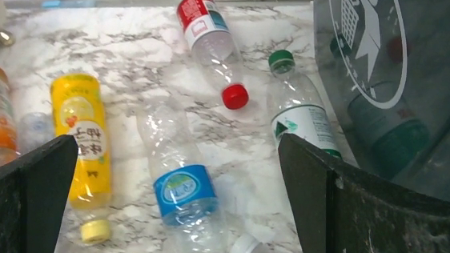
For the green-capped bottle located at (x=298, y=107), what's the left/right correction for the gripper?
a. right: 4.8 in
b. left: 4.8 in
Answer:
a
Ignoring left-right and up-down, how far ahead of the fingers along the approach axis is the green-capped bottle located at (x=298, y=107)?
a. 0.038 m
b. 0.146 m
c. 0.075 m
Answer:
b
